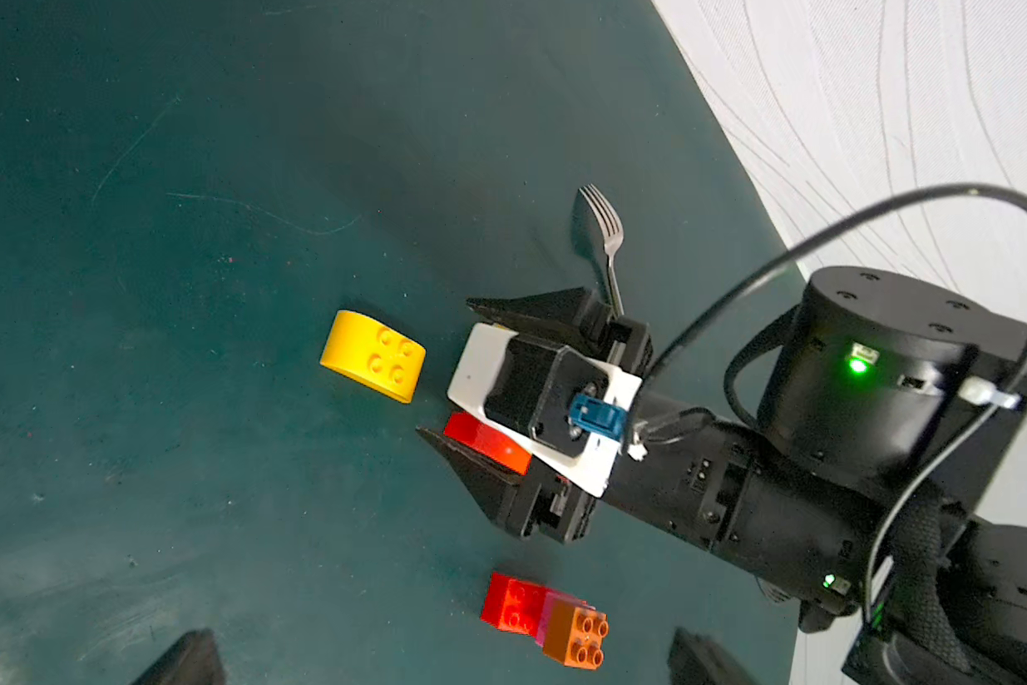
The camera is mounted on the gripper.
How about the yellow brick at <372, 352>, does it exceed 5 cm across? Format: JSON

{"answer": false}

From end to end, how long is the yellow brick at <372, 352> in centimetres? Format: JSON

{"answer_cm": 5.6}

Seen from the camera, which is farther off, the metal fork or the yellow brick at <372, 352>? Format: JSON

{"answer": "metal fork"}

